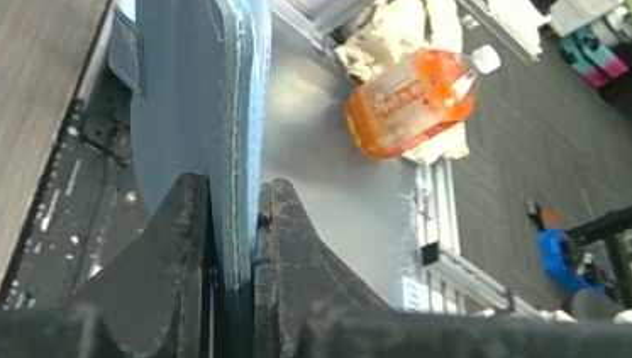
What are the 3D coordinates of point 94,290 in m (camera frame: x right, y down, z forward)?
(-0.026, 0.013, 0.086)

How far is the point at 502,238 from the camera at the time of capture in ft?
10.593

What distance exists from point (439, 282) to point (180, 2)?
888 mm

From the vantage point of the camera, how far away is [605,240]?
384.9cm

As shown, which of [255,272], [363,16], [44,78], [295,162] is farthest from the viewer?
[363,16]

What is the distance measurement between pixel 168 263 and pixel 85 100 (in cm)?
60.2

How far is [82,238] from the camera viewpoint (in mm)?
598

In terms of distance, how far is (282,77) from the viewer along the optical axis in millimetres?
915

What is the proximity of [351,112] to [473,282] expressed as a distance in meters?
0.274

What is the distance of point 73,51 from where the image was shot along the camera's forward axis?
0.672m

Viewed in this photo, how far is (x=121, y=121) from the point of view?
67.7cm

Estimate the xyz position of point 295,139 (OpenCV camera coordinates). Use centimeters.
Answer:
(-2.6, -4.8, 88.1)

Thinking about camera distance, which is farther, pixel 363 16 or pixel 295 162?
pixel 363 16

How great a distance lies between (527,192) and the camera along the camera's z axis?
3.631 metres

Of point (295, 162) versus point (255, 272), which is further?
point (295, 162)

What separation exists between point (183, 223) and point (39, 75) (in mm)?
577

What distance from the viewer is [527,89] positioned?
4.290 metres

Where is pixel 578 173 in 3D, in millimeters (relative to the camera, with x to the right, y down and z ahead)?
(1451, -41, 4274)

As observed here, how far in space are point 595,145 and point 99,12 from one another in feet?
14.677

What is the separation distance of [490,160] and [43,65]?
9.930 ft

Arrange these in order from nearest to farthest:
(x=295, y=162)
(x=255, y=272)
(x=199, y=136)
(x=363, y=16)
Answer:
(x=255, y=272) < (x=199, y=136) < (x=295, y=162) < (x=363, y=16)

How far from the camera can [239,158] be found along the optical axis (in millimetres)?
113

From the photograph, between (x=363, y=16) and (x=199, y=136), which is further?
(x=363, y=16)
